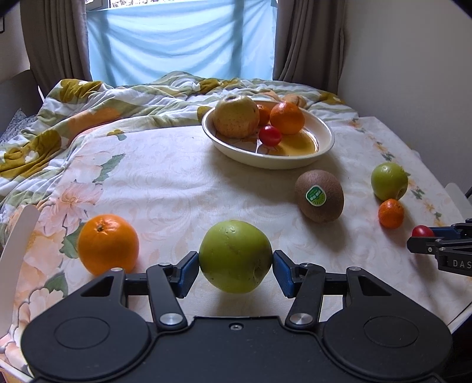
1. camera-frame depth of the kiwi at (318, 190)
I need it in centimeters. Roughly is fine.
Looks like 20cm.
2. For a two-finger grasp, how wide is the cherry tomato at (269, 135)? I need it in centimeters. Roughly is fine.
Something like 3cm.
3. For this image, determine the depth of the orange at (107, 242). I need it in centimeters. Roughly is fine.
Estimated at 15cm.
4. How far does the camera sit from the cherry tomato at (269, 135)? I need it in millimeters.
294mm or so.
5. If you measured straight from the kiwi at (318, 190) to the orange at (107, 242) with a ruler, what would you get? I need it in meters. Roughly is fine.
Somewhere around 0.19m.
